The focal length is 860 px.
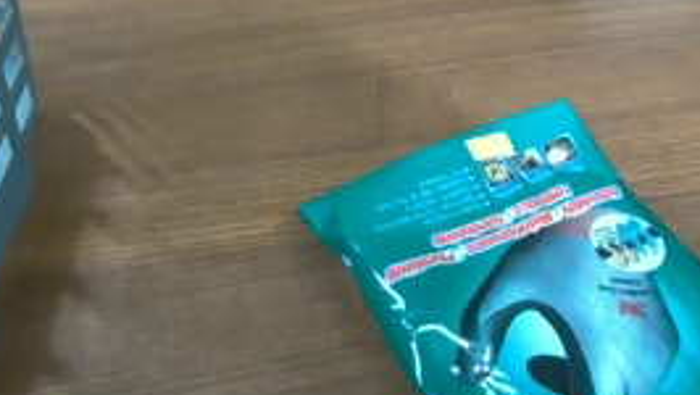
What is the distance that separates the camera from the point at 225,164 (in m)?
0.40

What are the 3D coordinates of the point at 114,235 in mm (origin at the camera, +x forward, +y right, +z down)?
(374, -99, 16)

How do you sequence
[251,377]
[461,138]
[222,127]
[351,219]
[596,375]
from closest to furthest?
[596,375] < [251,377] < [351,219] < [461,138] < [222,127]

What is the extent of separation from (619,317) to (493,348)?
2.03 inches

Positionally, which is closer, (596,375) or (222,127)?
(596,375)

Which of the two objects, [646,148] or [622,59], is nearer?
[646,148]

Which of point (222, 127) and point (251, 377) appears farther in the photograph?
point (222, 127)

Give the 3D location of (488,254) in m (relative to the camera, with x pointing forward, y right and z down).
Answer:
(0.339, 0.056, 0.023)

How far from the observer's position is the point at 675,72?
0.44 meters

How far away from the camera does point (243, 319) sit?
0.34m

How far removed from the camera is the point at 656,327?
316mm

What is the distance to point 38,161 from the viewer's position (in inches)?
15.92

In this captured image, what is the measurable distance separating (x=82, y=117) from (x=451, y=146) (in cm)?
18.0

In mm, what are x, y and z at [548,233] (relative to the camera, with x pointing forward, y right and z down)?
(347, 82, 15)

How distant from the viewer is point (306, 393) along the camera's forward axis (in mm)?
320

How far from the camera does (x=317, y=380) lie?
324 millimetres

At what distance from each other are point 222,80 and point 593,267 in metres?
0.21

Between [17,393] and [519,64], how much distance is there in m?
0.28

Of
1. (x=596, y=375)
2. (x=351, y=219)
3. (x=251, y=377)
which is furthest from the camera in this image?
(x=351, y=219)

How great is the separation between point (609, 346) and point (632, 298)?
0.03m

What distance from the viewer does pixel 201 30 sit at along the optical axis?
0.47 metres

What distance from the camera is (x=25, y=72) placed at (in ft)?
1.14

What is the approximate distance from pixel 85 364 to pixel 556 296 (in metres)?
0.18
